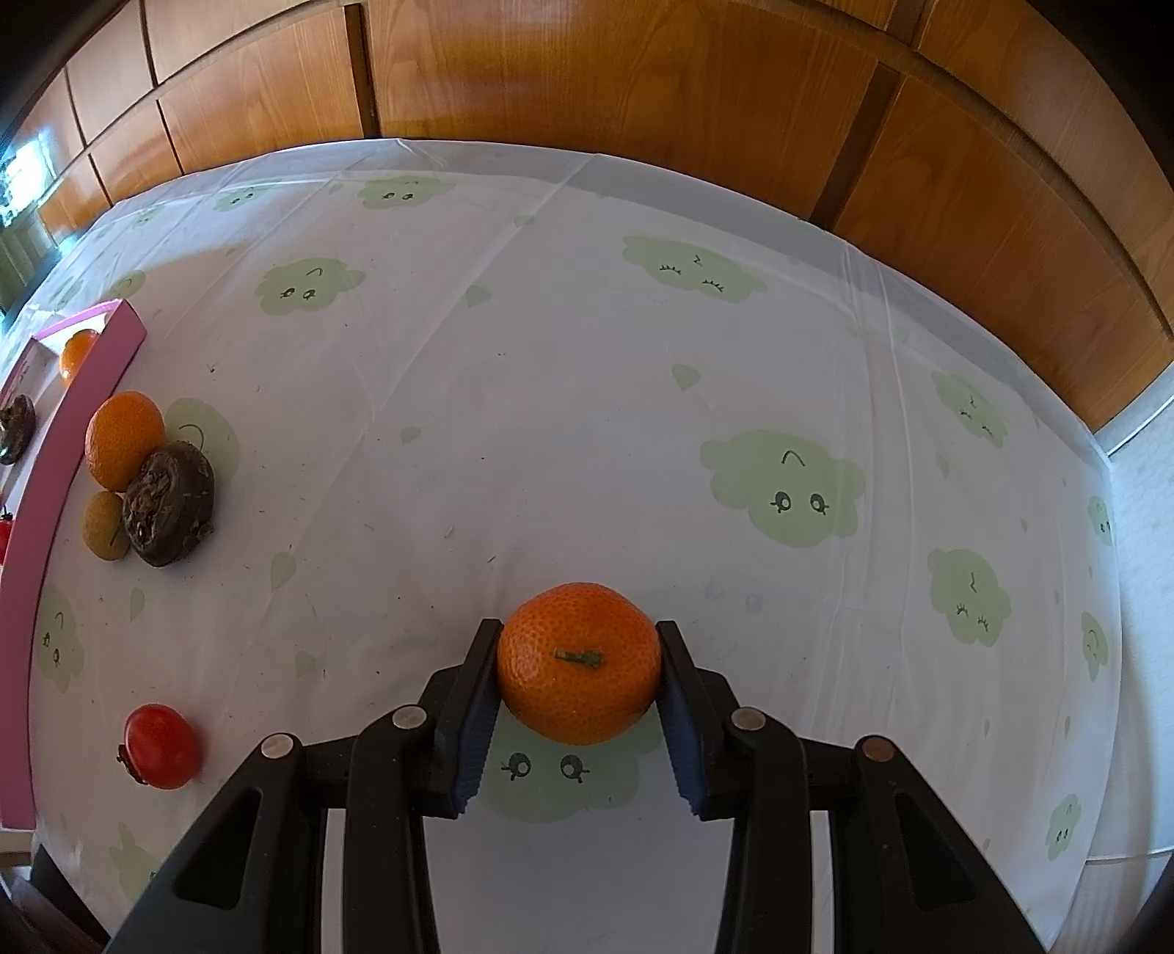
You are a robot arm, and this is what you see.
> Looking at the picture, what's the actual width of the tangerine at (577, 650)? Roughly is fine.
4 centimetres
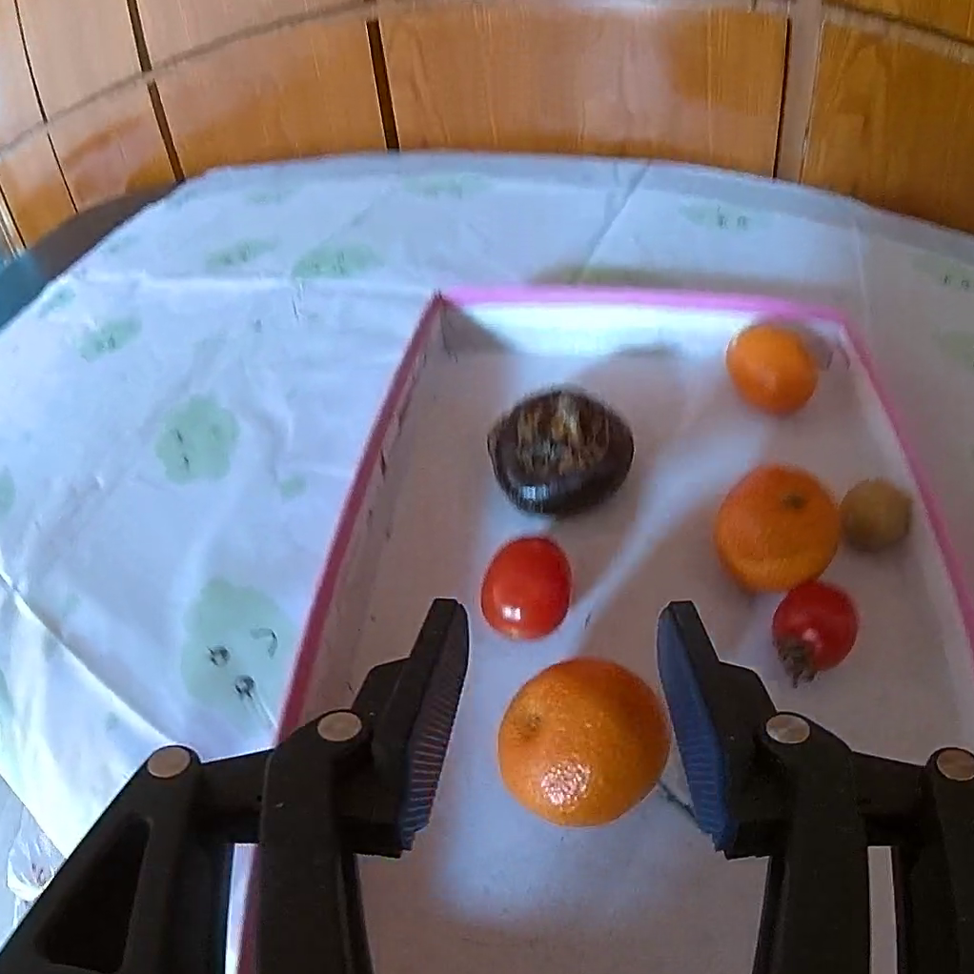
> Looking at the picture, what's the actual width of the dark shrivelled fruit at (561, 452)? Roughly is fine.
5 centimetres
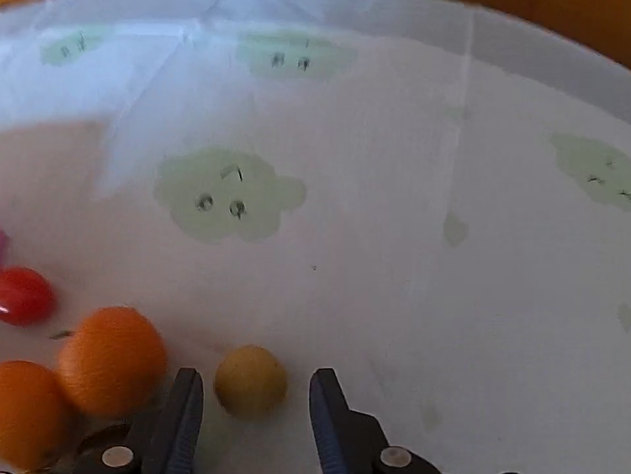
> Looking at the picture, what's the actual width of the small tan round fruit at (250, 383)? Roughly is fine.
2 centimetres
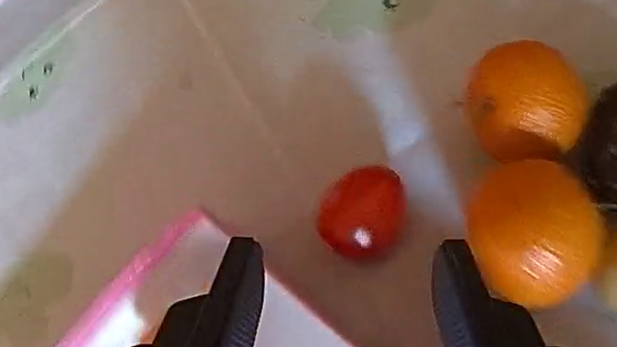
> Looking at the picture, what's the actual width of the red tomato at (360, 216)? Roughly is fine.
3 centimetres
